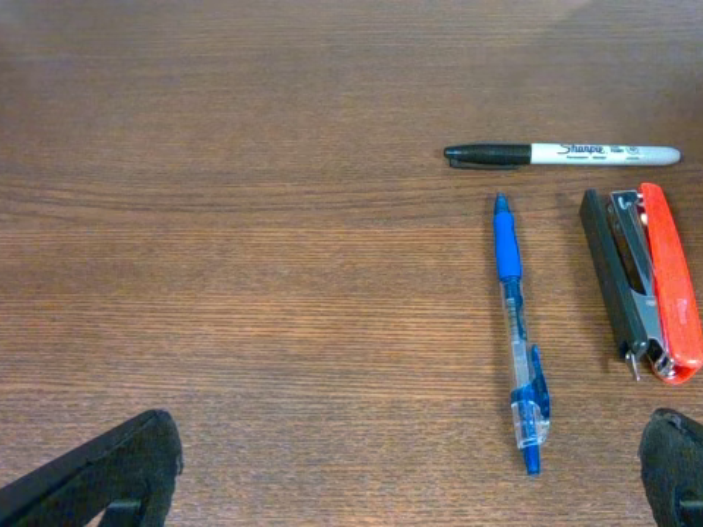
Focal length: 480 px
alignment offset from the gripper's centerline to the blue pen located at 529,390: Right: 49 millimeters / down: 64 millimeters.
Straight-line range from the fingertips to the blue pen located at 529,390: 118 millimeters.
